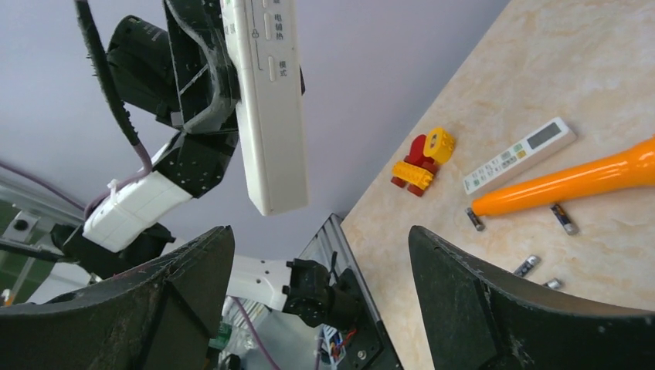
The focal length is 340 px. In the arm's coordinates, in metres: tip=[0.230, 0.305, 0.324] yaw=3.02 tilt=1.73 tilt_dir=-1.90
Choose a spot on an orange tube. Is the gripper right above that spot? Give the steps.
Orange tube: at (622, 171)
Going straight down, the gripper lands: below the picture
Gap right in the picture: about 0.127 m
Gap up in the picture: about 0.154 m
Picture right, in the arm's axes = (cos(yaw), sin(yaw)) = (cos(3.02), sin(3.02)) = (-0.993, 0.121)
Picture up, in the arm's axes = (-sin(yaw), cos(yaw)) = (-0.121, -0.993)
Move = gap right * picture right + gap up * picture up = 0.127 * (-0.993, 0.121) + 0.154 * (-0.121, -0.993) = (-0.145, -0.138) m
New position = tip + move = (0.230, 0.305) + (-0.145, -0.138) = (0.085, 0.167) m
Distance to move = sqrt((-0.145)^2 + (-0.138)^2) = 0.200 m
Lined up (within 0.02 m)? 0.200 >= 0.02, so no
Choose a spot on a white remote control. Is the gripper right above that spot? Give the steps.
White remote control: at (553, 136)
Going straight down, the gripper lands: below the picture
Gap right in the picture: about 0.115 m
Gap up in the picture: about 0.262 m
Picture right, in the arm's axes = (cos(yaw), sin(yaw)) = (cos(3.02), sin(3.02)) = (-0.993, 0.121)
Picture up, in the arm's axes = (-sin(yaw), cos(yaw)) = (-0.121, -0.993)
Move = gap right * picture right + gap up * picture up = 0.115 * (-0.993, 0.121) + 0.262 * (-0.121, -0.993) = (-0.146, -0.246) m
New position = tip + move = (0.230, 0.305) + (-0.146, -0.246) = (0.084, 0.059) m
Distance to move = sqrt((-0.146)^2 + (-0.246)^2) = 0.286 m
Lined up (within 0.02 m)? 0.286 >= 0.02, so no
